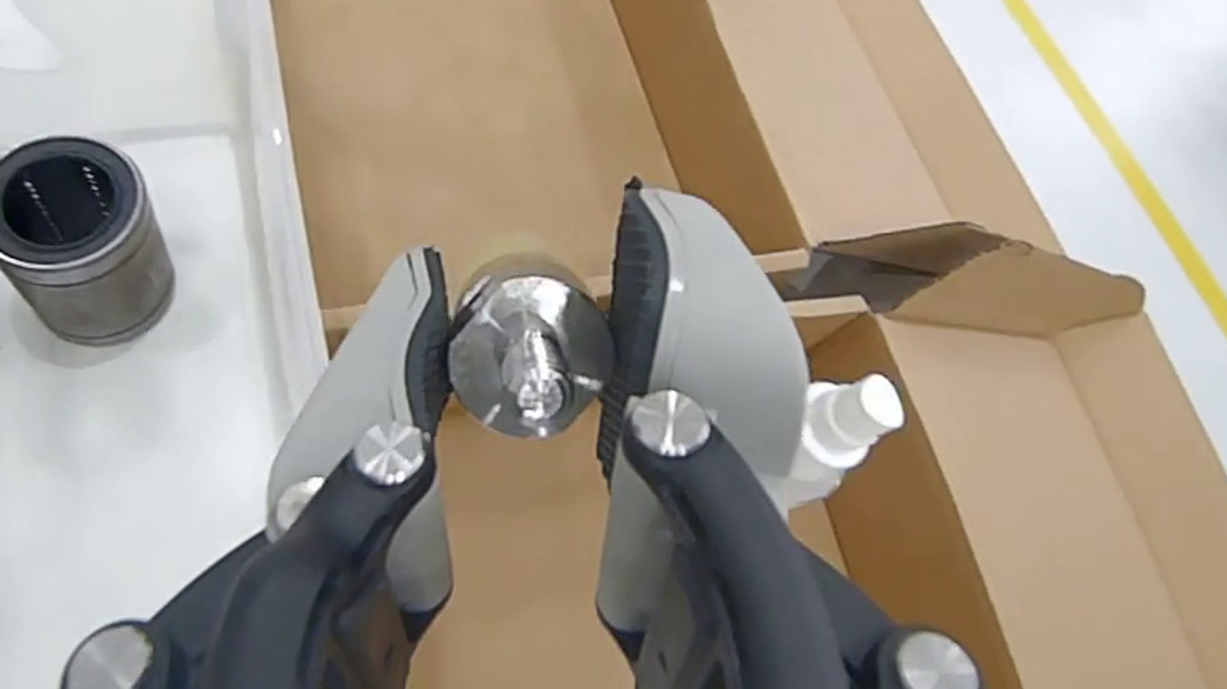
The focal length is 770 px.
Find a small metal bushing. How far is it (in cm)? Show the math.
Location: (63, 211)
Endpoints: (14, 150), (151, 325)
Apparent size = sqrt((151 - 14)^2 + (325 - 150)^2) = 222 px
True size ≈ 7.9 cm
Depth = focal length * true size / apparent size = 770 * 7.9 / 222 = 27.4 cm
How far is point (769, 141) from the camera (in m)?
0.350
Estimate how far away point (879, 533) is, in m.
0.319
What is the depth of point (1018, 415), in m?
0.363
